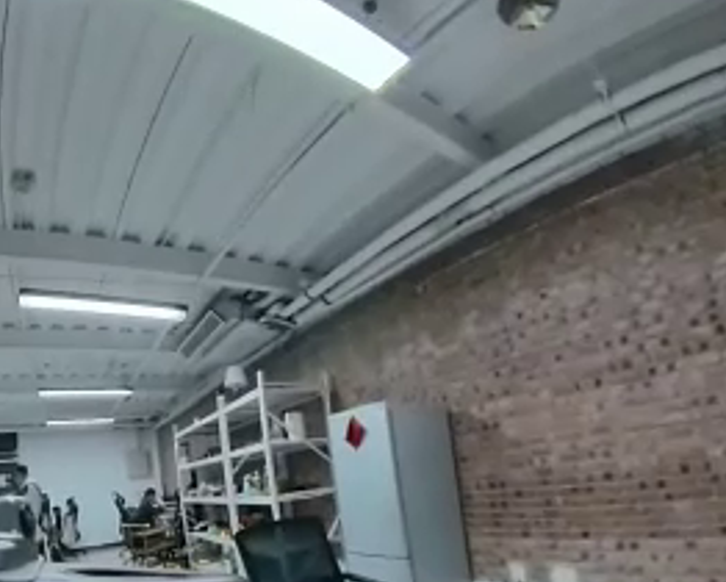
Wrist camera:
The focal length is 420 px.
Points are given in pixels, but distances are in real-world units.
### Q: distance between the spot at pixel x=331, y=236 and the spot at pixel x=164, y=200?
Close to 1.1 m.

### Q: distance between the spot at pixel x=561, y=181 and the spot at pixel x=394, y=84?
Close to 1.0 m.

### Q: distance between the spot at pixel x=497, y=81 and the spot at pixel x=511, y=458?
Close to 1.9 m.

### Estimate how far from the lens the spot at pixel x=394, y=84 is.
Around 1.8 m.

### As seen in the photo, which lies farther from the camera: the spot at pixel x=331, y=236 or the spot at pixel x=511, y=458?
the spot at pixel x=331, y=236

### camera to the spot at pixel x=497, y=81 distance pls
Close to 1.9 m.

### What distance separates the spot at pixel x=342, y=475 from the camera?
It's roughly 2.2 m from the lens.

